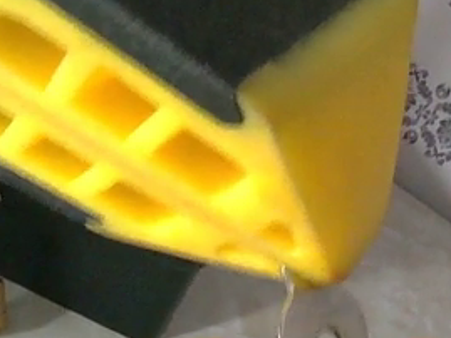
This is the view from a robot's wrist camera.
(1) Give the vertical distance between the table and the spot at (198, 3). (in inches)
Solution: 11.8
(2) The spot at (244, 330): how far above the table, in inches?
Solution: 0.0
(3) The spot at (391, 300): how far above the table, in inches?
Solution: 0.0
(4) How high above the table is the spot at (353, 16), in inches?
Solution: 11.8
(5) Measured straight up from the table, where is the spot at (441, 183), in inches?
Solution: 0.7
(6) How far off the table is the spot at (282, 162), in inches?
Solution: 11.4
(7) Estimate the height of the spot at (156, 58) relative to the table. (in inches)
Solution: 11.6
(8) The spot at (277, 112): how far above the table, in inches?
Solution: 11.6
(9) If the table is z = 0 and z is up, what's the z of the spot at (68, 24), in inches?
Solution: 11.6
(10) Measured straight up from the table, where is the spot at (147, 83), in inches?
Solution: 11.5
